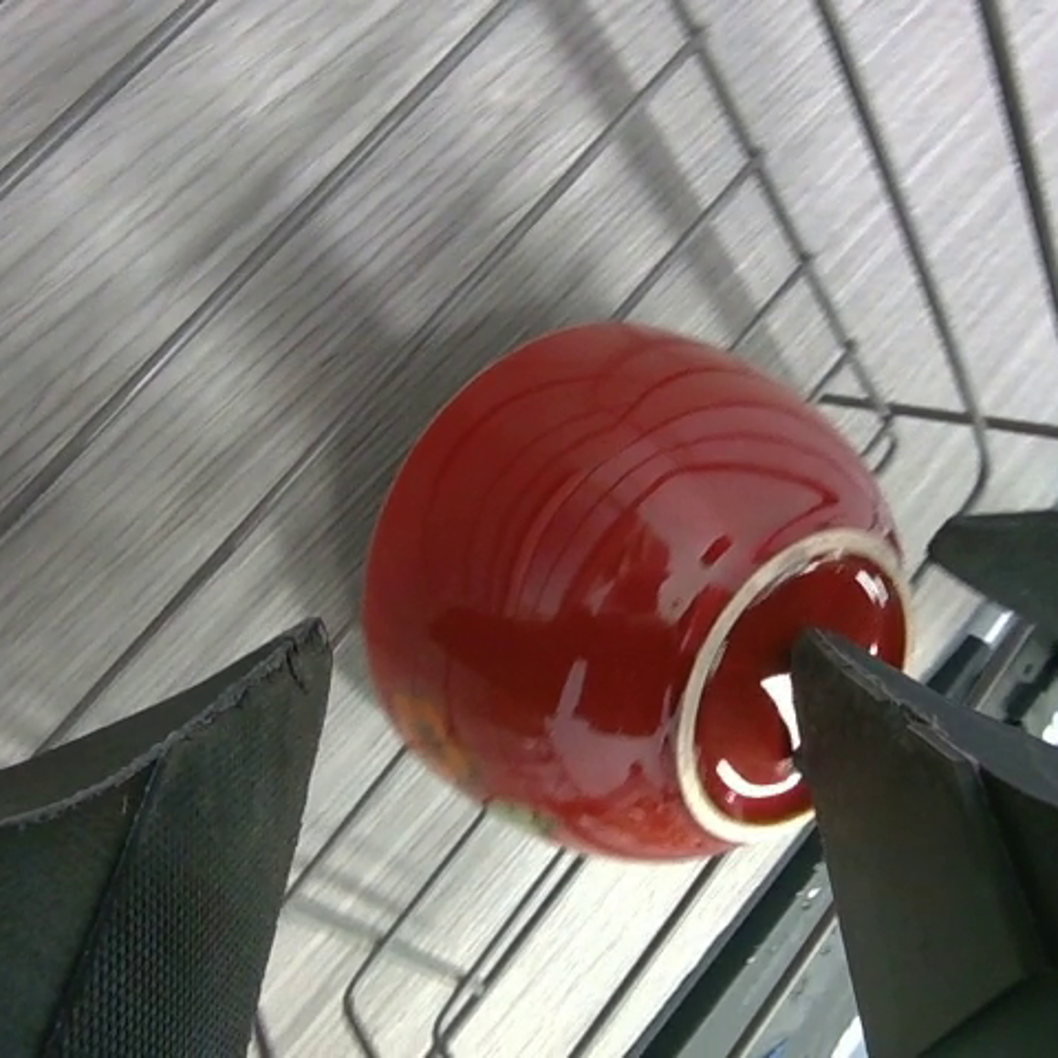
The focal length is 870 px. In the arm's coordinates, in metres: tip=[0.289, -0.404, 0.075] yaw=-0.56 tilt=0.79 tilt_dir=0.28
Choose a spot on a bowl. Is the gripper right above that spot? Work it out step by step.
Bowl: at (585, 576)
Where the gripper would land: (566, 639)
Offset right in the image ≈ -0.002 m
Offset up in the image ≈ 0.014 m
Image right, in the arm's axes = (cos(yaw), sin(yaw)) = (cos(-0.56), sin(-0.56)) = (0.847, -0.531)
Image up, in the arm's axes = (-sin(yaw), cos(yaw)) = (0.531, 0.847)
Move = offset right * image right + offset up * image up = -0.002 * (0.847, -0.531) + 0.014 * (0.531, 0.847) = (0.006, 0.013) m
Goal = tip + move = (0.289, -0.404) + (0.006, 0.013) = (0.295, -0.391) m
Length of the move = sqrt(0.006^2 + 0.013^2) = 0.014 m
Lined up (within 0.02 m)? 0.014 < 0.02, so yes
